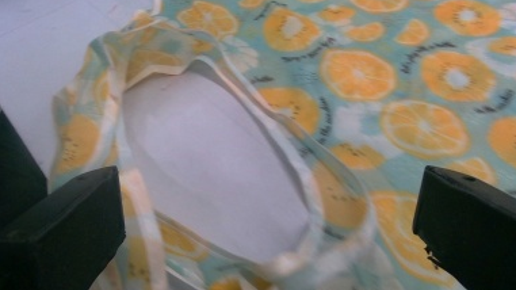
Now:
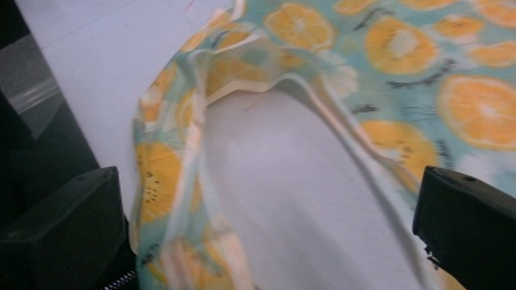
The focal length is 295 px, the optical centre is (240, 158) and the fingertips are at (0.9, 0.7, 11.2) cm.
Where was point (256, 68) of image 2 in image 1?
[172, 55]
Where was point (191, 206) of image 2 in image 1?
[106, 162]
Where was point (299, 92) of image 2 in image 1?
[209, 71]
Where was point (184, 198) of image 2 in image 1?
[101, 156]
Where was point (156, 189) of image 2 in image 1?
[74, 150]
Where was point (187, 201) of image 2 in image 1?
[103, 158]
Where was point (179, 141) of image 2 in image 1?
[97, 112]
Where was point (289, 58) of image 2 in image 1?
[199, 45]
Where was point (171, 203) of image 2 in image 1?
[87, 160]
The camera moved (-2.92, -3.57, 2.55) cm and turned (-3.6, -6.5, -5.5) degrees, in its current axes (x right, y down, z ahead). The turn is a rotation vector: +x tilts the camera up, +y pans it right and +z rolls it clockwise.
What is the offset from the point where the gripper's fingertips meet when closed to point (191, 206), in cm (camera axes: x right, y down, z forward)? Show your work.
Match in image 1: (106, 162)
Lens distortion: small
With the camera's turn undone = (106, 162) rotated by (3.6, 6.5, 5.5) degrees = (145, 133)
Parallax in y = 133 − 206 = -73 px
Pixels from centre = 133 − 158 = -25 px
Depth = (focal length × move down − pixels from centre × move ahead) / parallax = (295 × (-3.57) − (-25) × 2.55) / (-73) = (-1053.15 − (-63.75)) / (-73) = -989.4 / (-73) = 13.6 cm
Right of the camera = (x − centre x) × depth / focal length = (191 − 240) × 13.6 / 295 = -2.3 cm
Down from the camera = (y − centre y) × depth / focal length = (206 − 158) × 13.6 / 295 = 2.2 cm
From the fingertips = (right, down, depth) − fingertips = (-2.3, 2.2, 13.6) − (0.9, 0.7, 11.2) = (-3.2, 1.5, 2.4) cm
Between the fingers? no
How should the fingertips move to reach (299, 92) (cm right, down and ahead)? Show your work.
Match in image 1: (209, 71)
Lens distortion: small
With the camera's turn undone = (209, 71) rotated by (3.6, 6.5, 5.5) degrees = (252, 50)
Parallax in x = 252 − 299 = -47 px
Pixels from centre = 252 − 240 = 12 px
Depth = (focal length × move right − pixels from centre × move ahead) / parallax = (295 × (-2.92) − 12 × 2.55) / (-47) = (-861.4 − 30.6) / (-47) = -892 / (-47) = 19.0 cm
Right of the camera = (x − centre x) × depth / focal length = (299 − 240) × 19.0 / 295 = 3.8 cm
Down from the camera = (y − centre y) × depth / focal length = (92 − 158) × 19.0 / 295 = -4.3 cm
From the fingertips = (right, down, depth) − fingertips = (3.8, -4.3, 19.0) − (0.9, 0.7, 11.2) = (2.9, -5.0, 7.8) cm
Between the fingers? no
